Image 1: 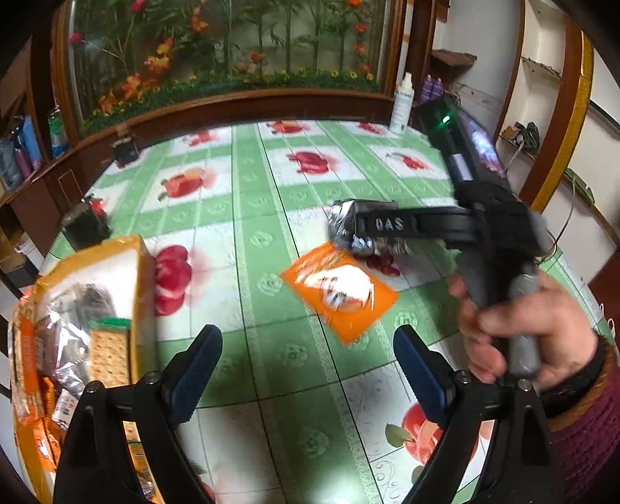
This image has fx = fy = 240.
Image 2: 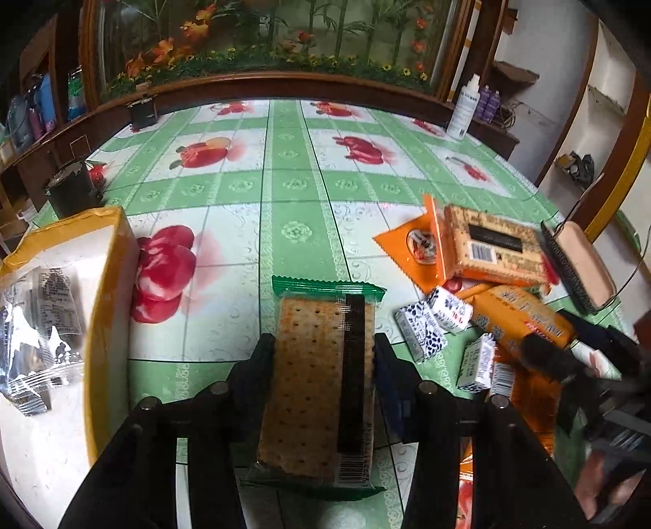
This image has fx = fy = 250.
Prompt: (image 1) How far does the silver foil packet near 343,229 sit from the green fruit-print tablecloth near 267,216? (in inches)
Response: 3.7 in

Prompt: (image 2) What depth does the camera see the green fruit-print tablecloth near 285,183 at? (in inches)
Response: 9.0 in

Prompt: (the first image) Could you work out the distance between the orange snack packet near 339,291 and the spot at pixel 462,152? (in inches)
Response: 5.5 in

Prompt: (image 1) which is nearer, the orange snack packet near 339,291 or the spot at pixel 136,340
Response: the spot at pixel 136,340

